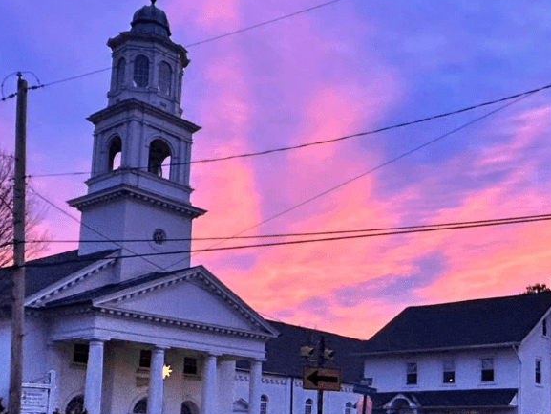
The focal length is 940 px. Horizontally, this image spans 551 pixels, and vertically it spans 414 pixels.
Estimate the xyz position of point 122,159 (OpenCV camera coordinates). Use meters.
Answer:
(-7.63, -2.38, 46.99)

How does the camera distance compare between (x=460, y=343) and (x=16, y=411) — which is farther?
(x=460, y=343)

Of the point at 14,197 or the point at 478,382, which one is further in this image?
the point at 478,382

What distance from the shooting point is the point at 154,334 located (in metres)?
43.6

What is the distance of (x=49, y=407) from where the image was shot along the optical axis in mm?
33049

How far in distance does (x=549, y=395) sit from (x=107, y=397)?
24396mm

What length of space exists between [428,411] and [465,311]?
6912 millimetres

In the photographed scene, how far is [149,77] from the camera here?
48.7 m

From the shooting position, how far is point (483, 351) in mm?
51558

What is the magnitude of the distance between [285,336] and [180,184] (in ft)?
71.9

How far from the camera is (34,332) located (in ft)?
140

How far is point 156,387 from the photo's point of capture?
43.0 metres

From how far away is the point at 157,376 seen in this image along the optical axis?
4308 cm

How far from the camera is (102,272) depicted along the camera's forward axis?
45035 mm

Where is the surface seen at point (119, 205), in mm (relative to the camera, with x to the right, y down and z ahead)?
(-7641, -96, 46237)

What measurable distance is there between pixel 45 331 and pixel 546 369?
2741 cm

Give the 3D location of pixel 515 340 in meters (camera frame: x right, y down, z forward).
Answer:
(12.50, 6.97, 49.74)

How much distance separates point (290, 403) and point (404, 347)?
9.84m

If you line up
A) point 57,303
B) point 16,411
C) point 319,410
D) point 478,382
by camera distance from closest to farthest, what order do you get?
1. point 16,411
2. point 319,410
3. point 57,303
4. point 478,382

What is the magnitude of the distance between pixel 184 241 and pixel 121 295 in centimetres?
773

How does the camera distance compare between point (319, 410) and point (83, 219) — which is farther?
point (83, 219)

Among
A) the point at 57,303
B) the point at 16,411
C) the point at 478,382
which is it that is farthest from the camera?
the point at 478,382

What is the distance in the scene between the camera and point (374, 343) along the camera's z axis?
5745cm
